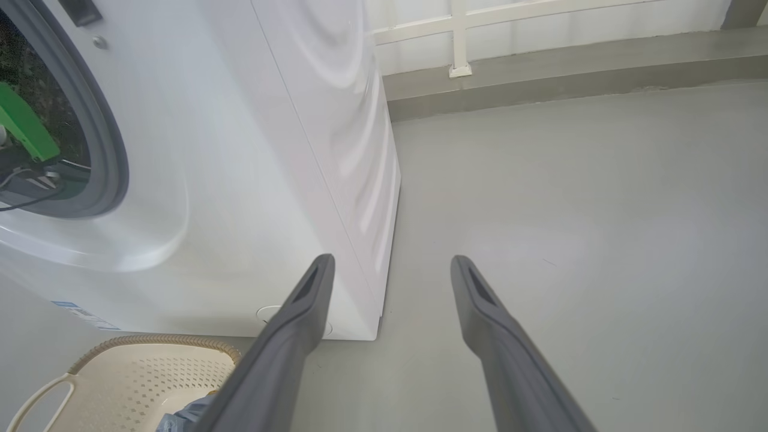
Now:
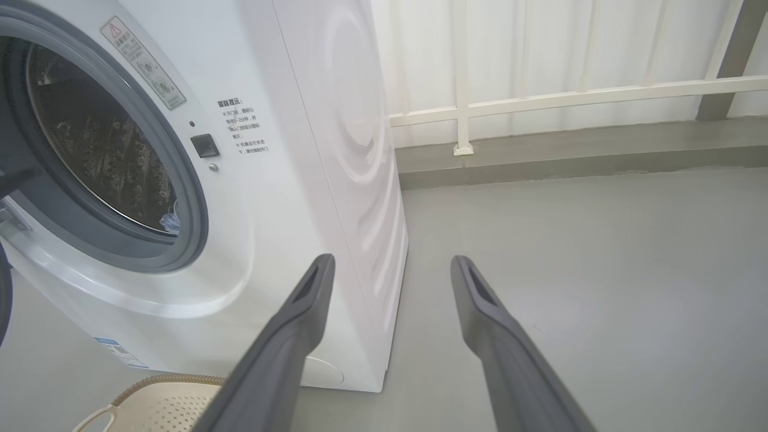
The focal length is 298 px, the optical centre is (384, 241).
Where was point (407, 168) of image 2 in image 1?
[396, 95]
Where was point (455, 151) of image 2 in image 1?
[450, 72]
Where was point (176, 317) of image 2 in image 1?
[123, 270]
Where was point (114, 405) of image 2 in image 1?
[71, 374]
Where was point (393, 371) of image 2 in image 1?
[388, 317]
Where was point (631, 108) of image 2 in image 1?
[651, 14]
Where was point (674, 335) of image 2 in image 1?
[703, 263]
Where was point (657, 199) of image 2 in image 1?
[679, 117]
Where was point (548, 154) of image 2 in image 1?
[557, 70]
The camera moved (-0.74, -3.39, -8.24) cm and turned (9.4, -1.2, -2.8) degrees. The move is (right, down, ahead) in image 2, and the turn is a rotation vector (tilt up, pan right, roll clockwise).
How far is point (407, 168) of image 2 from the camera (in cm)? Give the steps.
Match in image 1: (396, 95)
Lens distortion: small
With the camera's turn undone = (396, 95) rotated by (-9.4, 1.2, 2.8) degrees = (407, 152)
Shift in y = 152 - 168 = -16 px
Pixels from centre = 152 - 241 = -89 px
Depth = (focal length * move down - pixels from centre * move ahead) / shift = (298 * (-3.39) - (-89) * (-8.24)) / (-16) = (-1010.22 - 733.36) / (-16) = -1743.58 / (-16) = 109.0 cm
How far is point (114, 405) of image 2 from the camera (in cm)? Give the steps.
Match in image 1: (71, 374)
Lens distortion: too large to triangulate
Depth ~ 43.6 cm
